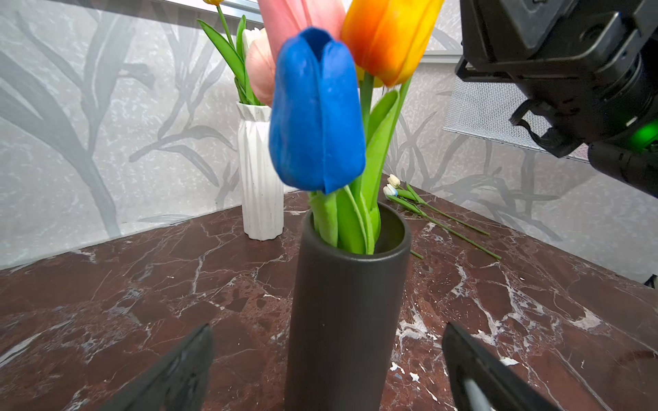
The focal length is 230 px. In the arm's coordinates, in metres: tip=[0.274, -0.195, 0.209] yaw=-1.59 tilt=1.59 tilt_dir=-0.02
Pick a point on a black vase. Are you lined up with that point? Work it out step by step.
Black vase: pixel (348, 287)
Going straight down, the gripper lands at: (326, 337)
Offset right in the picture ~ 0.012 m
Offset up in the picture ~ 0.030 m
Picture right, in the arm's axes = (cos(yaw), sin(yaw)) = (cos(-1.59), sin(-1.59)) = (-0.019, -1.000)
Picture up, in the arm's axes = (-sin(yaw), cos(yaw)) = (1.000, -0.019)
Move = offset right * picture right + offset up * picture up = 0.012 * (-0.019, -1.000) + 0.030 * (1.000, -0.019) = (0.030, -0.013) m
Goal = tip + move = (0.274, -0.195) + (0.030, -0.013) = (0.304, -0.208) m
Distance to move = sqrt(0.030**2 + (-0.013)**2) = 0.033 m
Lined up (within 0.02 m)? 0.033 >= 0.02, so no
